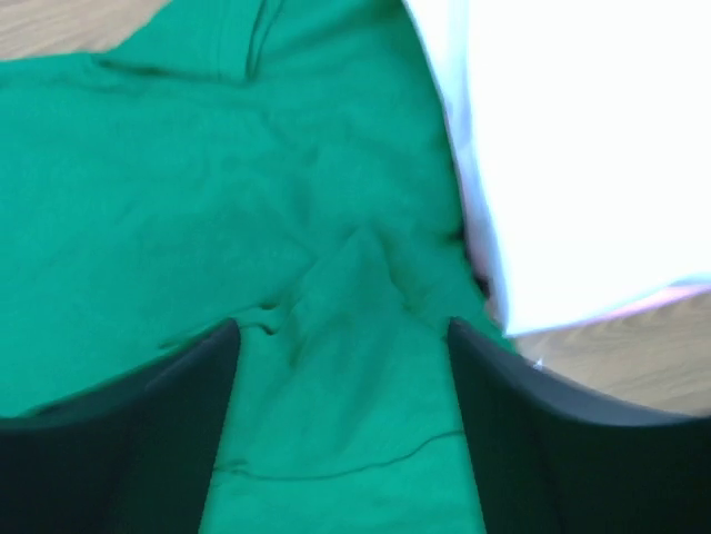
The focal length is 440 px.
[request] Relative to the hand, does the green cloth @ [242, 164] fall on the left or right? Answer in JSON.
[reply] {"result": "left"}
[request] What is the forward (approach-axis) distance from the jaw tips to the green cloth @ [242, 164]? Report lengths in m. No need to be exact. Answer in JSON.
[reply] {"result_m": 0.13}
